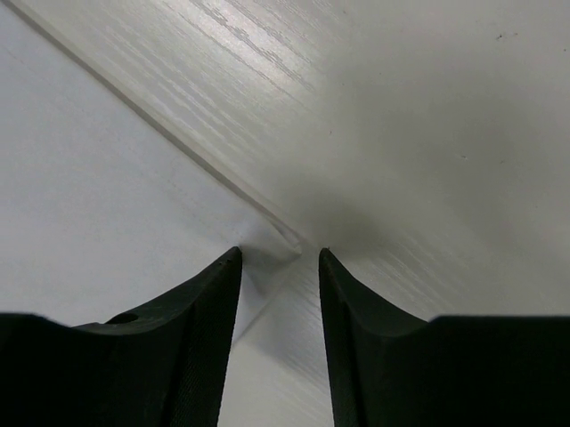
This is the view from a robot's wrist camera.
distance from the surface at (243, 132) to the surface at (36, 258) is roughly 0.123 m
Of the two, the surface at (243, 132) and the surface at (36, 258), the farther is the surface at (36, 258).
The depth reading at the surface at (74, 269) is 0.169 m.
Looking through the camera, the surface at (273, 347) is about 0.169 m away.
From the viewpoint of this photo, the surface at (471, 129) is 0.126 m away.
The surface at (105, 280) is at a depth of 0.169 m.
